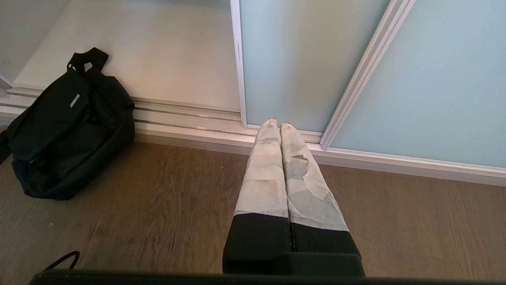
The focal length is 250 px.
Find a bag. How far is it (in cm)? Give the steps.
Position in the image: (72, 132)
Endpoints: (17, 178), (119, 82)
Size in pixels = sqrt((119 - 17)**2 + (178 - 82)**2) = 140 px
True size ~ 35.9 cm
Depth = focal length * true size / size in pixels = 250 * 35.9 / 140 = 64.1 cm
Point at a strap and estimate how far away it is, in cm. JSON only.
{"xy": [95, 56], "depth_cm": 79.4}
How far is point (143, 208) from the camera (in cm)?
69.8
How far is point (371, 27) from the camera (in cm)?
38.7
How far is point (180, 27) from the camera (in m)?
0.887
